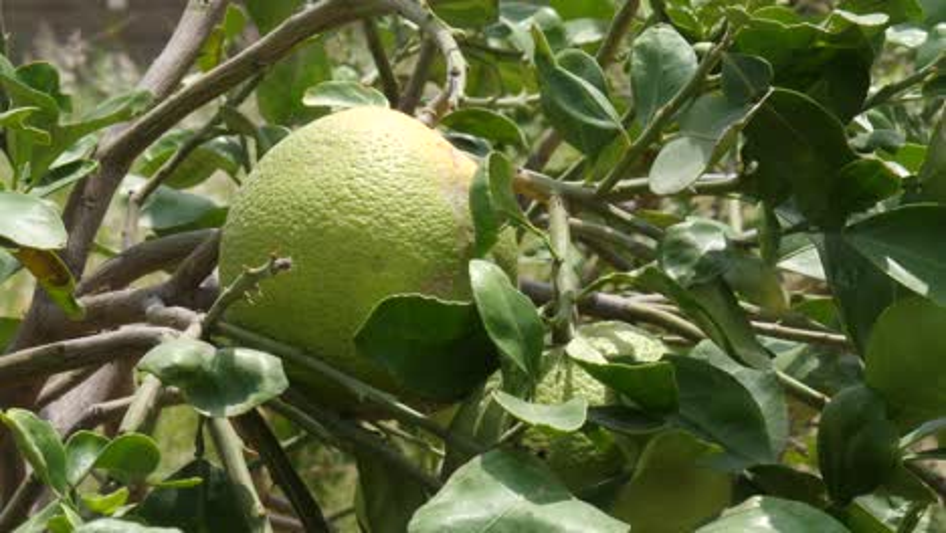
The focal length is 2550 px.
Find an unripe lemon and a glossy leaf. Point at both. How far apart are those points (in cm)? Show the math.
Unripe lemon: pixel (350, 233), depth ≈ 81.0 cm
Glossy leaf: pixel (217, 376), depth ≈ 76.2 cm
Offset in the image plane ≈ 5.7 cm
Depth offset = 81.0 − 76.2 = 4.8 cm
Total distance = √(offset in the image plane² + depth offset²) = √(5.7² + 4.8²) = 7.5 cm
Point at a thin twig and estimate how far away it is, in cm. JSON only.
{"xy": [348, 384], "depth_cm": 78.2}
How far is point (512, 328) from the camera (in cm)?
74.7
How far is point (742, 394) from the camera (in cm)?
76.4
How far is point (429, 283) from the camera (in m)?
0.812
